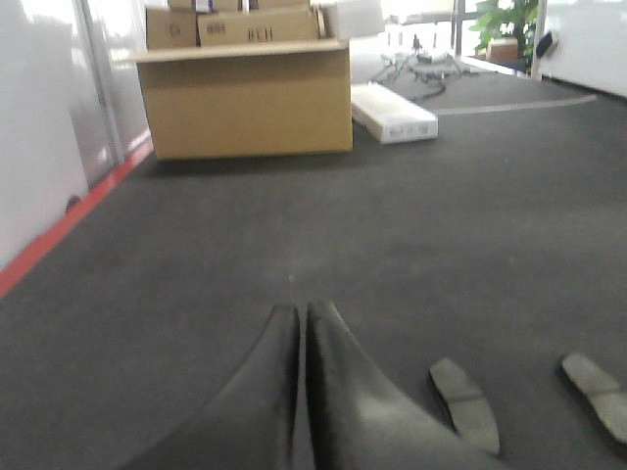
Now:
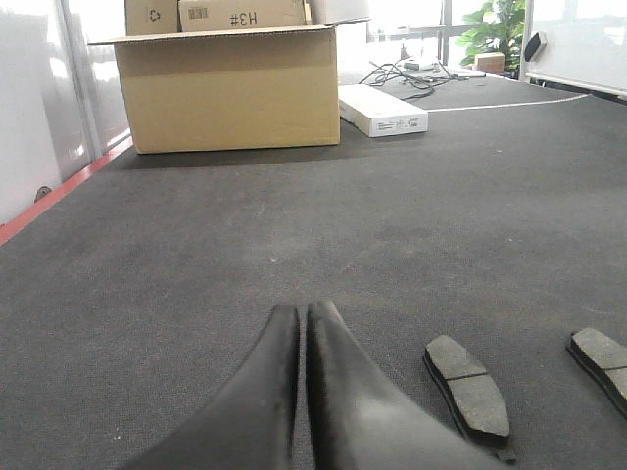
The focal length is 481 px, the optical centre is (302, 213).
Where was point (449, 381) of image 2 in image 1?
[449, 404]
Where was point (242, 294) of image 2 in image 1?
[264, 312]
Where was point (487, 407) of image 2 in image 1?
[481, 428]
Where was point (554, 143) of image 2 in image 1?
[560, 152]
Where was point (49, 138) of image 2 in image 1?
[76, 149]
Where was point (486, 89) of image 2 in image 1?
[496, 88]
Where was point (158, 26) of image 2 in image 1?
[177, 41]
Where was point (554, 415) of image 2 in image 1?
[540, 435]
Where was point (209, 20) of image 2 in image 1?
[226, 34]
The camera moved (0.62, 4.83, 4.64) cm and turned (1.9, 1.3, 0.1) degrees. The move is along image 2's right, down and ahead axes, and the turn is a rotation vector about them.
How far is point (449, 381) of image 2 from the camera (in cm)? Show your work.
Same point in image 1: (449, 404)
Lens distortion: small
Without the rotation = (449, 404) rotated by (-1.9, -1.3, -0.1) degrees = (439, 421)
Parallax in y = 421 − 381 = 40 px
Pixels from centre = 421 − 213 = 208 px
Depth = (focal length × move down − pixels from centre × move ahead) / parallax = (481 × 4.83 − 208 × 4.64) / 40 = (2323.23 − 965.12) / 40 = 1358.11 / 40 = 34.0 cm
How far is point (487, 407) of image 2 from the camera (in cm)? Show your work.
Same point in image 1: (481, 428)
Lens distortion: small
Without the rotation = (481, 428) rotated by (-1.9, -1.3, -0.1) degrees = (472, 445)
Parallax in y = 445 − 407 = 38 px
Pixels from centre = 445 − 213 = 232 px
Depth = (focal length × move down − pixels from centre × move ahead) / parallax = (481 × 4.83 − 232 × 4.64) / 38 = (2323.23 − 1076.48) / 38 = 1246.75 / 38 = 32.8 cm
